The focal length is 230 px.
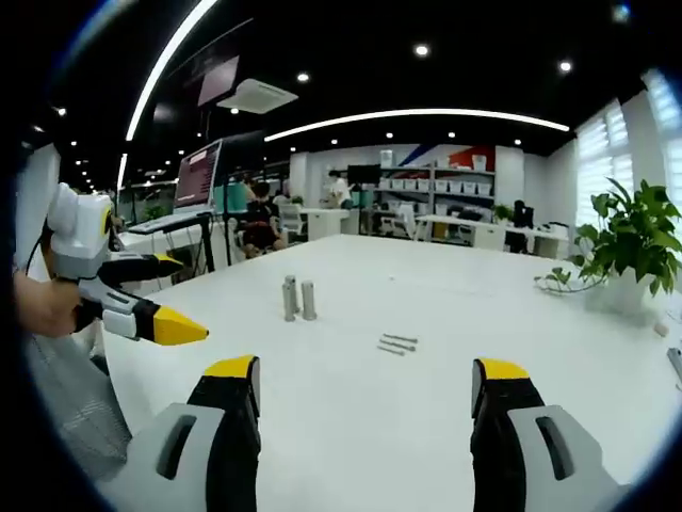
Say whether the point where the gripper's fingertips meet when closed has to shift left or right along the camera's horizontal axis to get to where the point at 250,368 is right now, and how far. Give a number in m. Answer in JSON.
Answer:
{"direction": "left", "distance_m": 0.071}

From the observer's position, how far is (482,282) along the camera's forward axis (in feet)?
1.699

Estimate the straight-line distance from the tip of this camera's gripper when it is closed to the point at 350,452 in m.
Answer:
0.097

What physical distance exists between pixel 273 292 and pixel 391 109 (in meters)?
4.299

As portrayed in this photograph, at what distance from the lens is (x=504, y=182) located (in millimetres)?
4085

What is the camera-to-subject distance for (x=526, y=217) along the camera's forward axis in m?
2.788

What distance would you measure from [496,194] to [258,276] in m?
5.258

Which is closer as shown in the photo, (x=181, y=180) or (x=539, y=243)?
(x=181, y=180)

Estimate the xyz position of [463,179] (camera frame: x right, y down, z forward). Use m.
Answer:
(2.444, -1.838, 4.488)

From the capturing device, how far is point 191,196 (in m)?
0.622

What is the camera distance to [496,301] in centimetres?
40.8

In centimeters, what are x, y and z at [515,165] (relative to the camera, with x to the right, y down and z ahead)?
(366.9, -217.6, 389.4)

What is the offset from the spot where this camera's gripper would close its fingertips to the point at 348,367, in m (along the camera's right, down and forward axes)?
(-0.011, 0.064, 0.120)

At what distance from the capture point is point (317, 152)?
18.552 ft

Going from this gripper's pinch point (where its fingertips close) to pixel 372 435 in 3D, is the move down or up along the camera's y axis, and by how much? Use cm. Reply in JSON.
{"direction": "down", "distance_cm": 9.2}

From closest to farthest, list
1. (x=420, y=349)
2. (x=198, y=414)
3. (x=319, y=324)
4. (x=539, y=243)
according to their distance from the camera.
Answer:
(x=198, y=414), (x=420, y=349), (x=319, y=324), (x=539, y=243)

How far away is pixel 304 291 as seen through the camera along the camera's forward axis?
353 millimetres

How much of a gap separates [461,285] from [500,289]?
10.3cm

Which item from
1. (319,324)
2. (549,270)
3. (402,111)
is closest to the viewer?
(319,324)

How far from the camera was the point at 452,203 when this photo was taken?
4621mm

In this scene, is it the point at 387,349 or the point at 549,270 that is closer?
the point at 387,349

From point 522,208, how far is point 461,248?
3.028 m

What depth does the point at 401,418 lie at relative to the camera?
0.566ft

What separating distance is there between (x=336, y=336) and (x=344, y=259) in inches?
15.07

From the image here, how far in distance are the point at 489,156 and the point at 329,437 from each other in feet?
18.853

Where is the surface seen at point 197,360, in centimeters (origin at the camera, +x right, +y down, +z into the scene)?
(-20.2, 12.7, 21.7)

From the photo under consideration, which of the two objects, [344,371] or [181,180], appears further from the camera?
[181,180]
